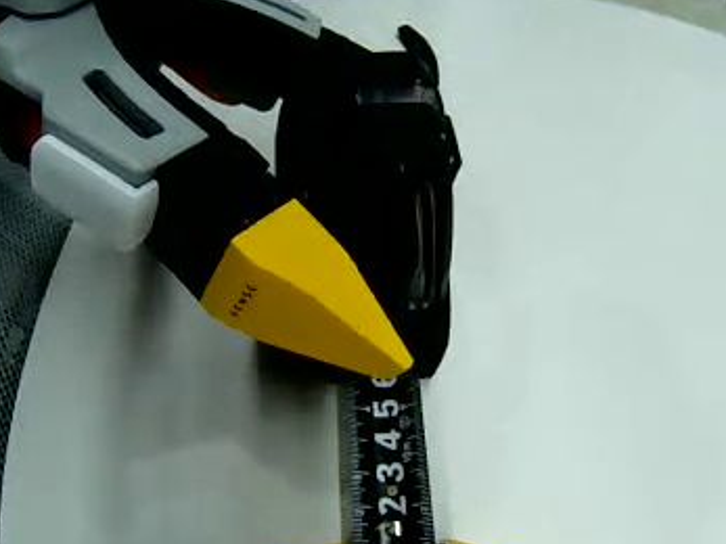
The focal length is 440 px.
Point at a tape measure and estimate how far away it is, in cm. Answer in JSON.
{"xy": [388, 503], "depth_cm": 11.0}
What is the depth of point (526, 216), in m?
0.188
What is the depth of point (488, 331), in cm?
16.3
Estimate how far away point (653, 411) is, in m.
0.145
